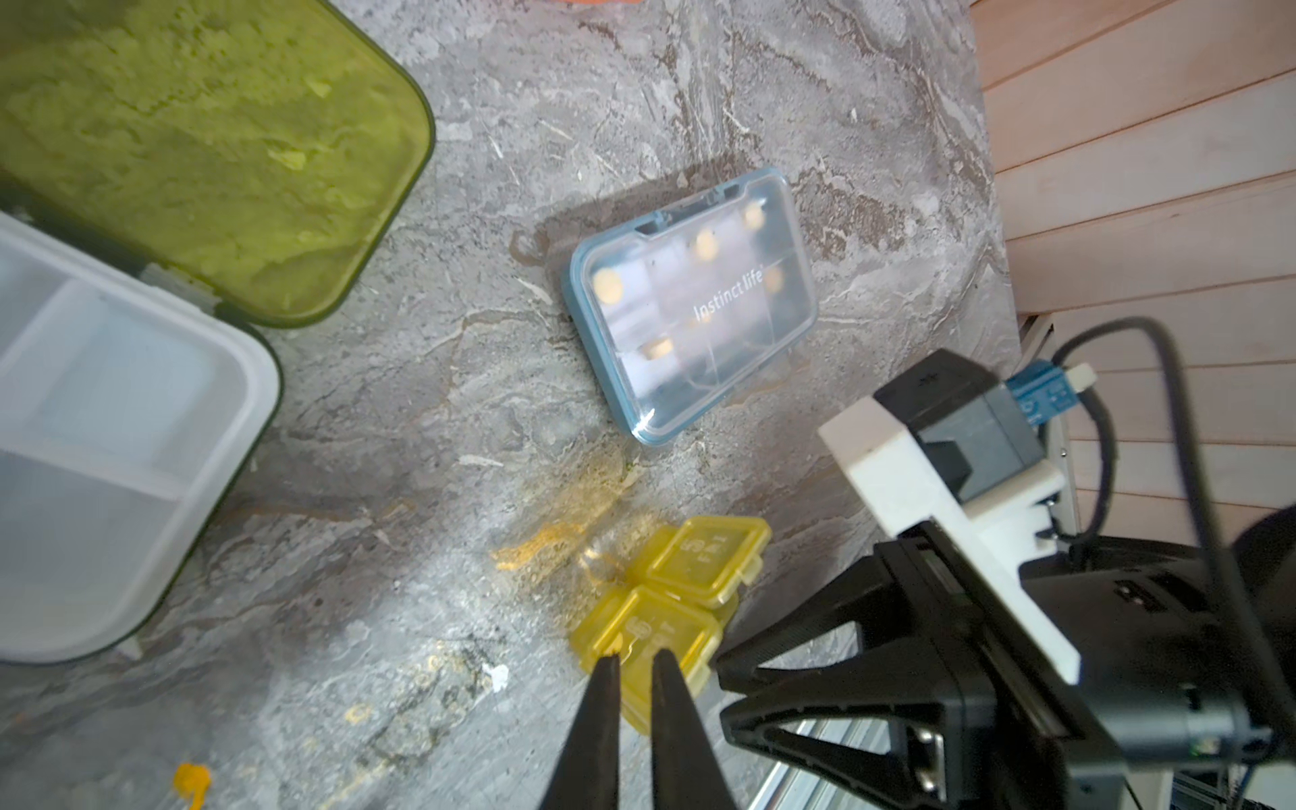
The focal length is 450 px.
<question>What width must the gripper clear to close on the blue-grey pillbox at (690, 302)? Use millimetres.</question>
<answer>About 64 mm</answer>
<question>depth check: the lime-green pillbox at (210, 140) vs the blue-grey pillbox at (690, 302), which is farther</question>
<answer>The blue-grey pillbox</answer>
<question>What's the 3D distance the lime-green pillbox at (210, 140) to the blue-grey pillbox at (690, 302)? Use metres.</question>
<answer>About 0.129 m</answer>
